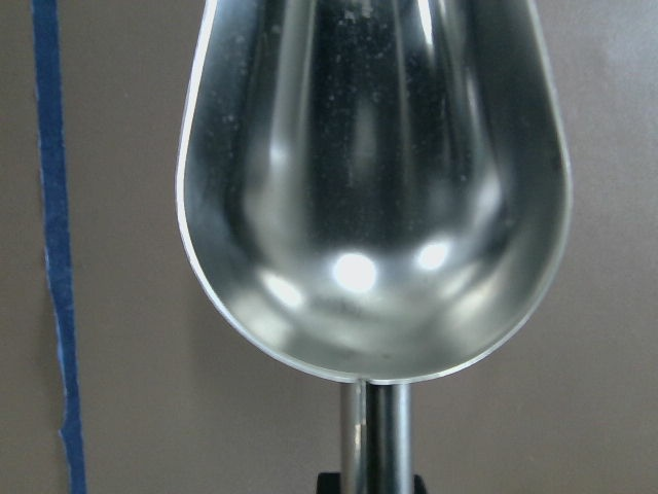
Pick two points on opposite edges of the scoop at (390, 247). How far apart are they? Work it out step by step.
Real size ≈ 11.6 cm
Edges: (185, 247), (562, 247)
Size in pixels = 562 - 185 = 377 px
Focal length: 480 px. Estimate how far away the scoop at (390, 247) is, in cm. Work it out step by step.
Distance from the camera = focal length × real size / size in pixels = 480 × 11.6 / 377 = 14.8 cm
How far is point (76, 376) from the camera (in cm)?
20.7
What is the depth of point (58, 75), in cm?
19.2
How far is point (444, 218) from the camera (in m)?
0.148
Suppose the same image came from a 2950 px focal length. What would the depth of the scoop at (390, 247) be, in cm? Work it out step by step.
Distance from the camera = focal length × real size / size in pixels = 2950 × 11.6 / 377 = 90.8 cm
